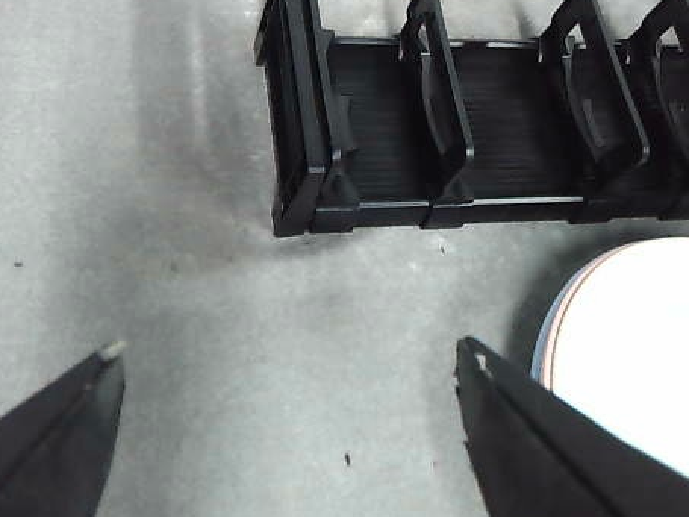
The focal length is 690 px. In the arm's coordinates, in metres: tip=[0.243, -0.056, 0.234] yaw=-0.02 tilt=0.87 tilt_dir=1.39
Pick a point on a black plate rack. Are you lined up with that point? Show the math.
Black plate rack: at (423, 128)
Going straight down, the gripper lands at: (208, 489)
Gap right in the picture ≈ 0.109 m
Gap up in the picture ≈ 0.188 m
Picture right, in the arm's axes = (cos(yaw), sin(yaw)) = (cos(-0.02), sin(-0.02)) = (1.000, -0.020)
Picture up, in the arm's axes = (-sin(yaw), cos(yaw)) = (0.020, 1.000)
Move = gap right × picture right + gap up × picture up = 0.109 × (1.000, -0.020) + 0.188 × (0.020, 1.000) = (0.113, 0.186) m
New position = tip + move = (0.243, -0.056) + (0.113, 0.186) = (0.356, 0.130) m
Length of the move = √(0.113² + 0.186²) = 0.218 m
Lined up (within 0.02 m)? 0.218 ≥ 0.02, so no
